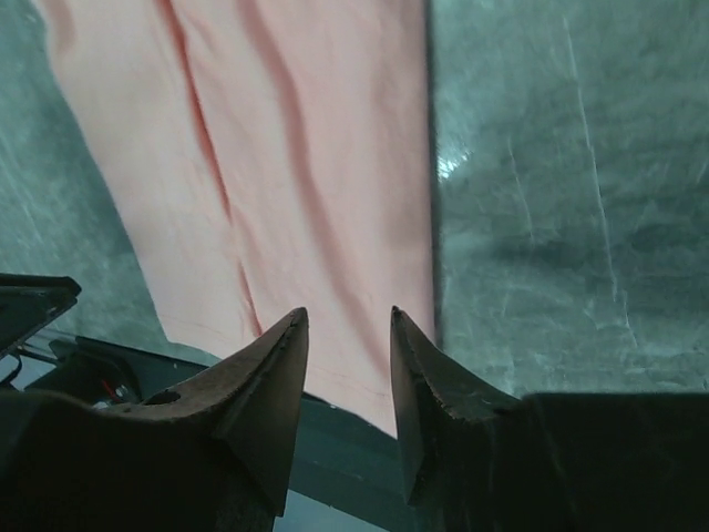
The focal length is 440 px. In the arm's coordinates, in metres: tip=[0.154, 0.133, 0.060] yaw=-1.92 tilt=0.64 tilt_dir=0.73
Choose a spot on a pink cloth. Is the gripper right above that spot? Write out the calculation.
Pink cloth: pixel (255, 130)
Spot straight below the gripper: (413, 255)
Gap right in the picture ~ -0.080 m
Gap up in the picture ~ 0.040 m
Picture right, in the arm's axes = (cos(yaw), sin(yaw)) = (cos(-1.92), sin(-1.92)) = (-0.342, -0.940)
Picture up, in the arm's axes = (-sin(yaw), cos(yaw)) = (0.940, -0.342)
Move = gap right * picture right + gap up * picture up = -0.080 * (-0.342, -0.940) + 0.040 * (0.940, -0.342) = (0.065, 0.062) m
New position = tip + move = (0.154, 0.133) + (0.065, 0.062) = (0.219, 0.195) m
Length of the move = sqrt(0.065**2 + 0.062**2) = 0.090 m
Lined up (within 0.02 m)? 0.090 >= 0.02, so no
